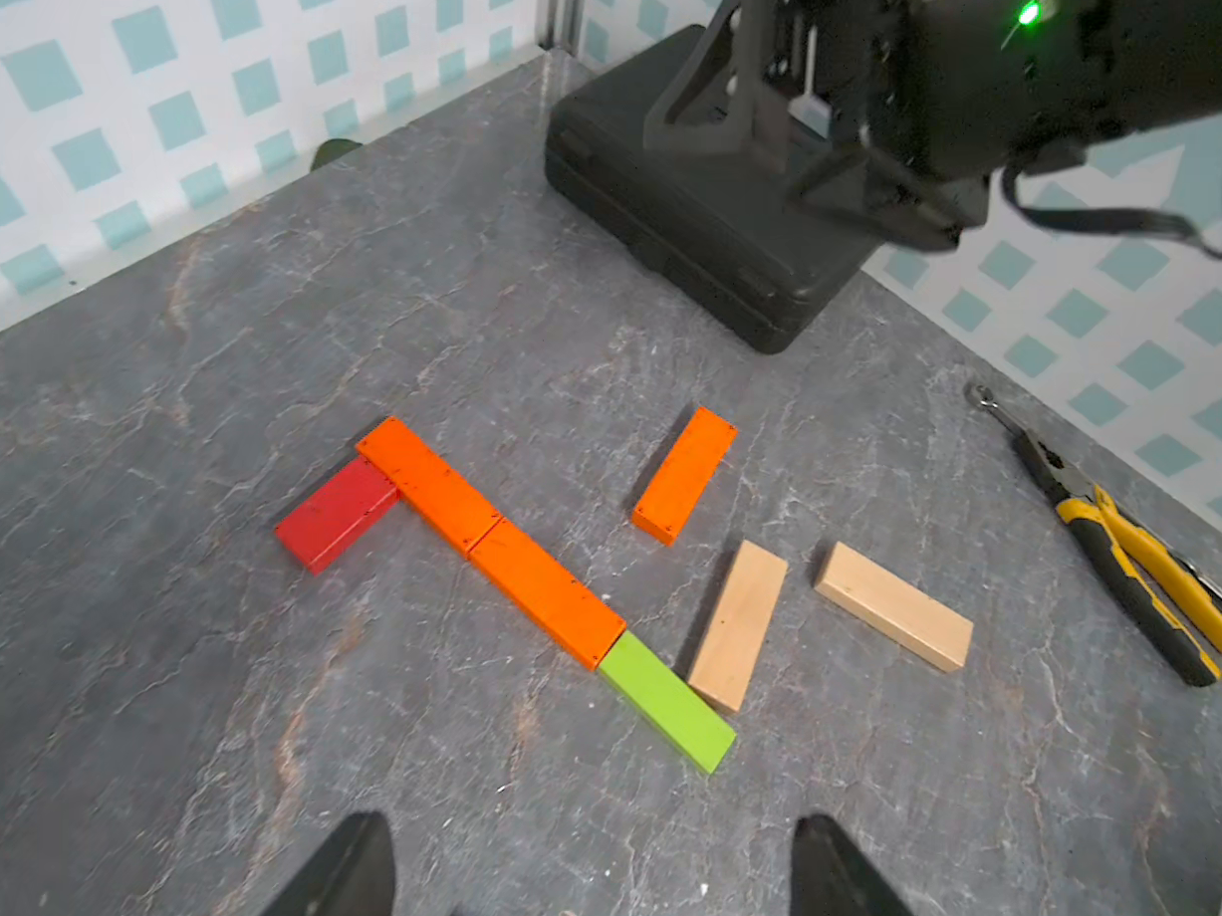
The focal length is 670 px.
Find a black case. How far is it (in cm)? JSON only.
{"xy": [761, 262], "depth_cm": 44.2}
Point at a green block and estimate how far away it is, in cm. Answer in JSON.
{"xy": [634, 669], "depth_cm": 34.8}
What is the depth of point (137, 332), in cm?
41.0
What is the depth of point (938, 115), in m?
0.23
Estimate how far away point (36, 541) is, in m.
0.34
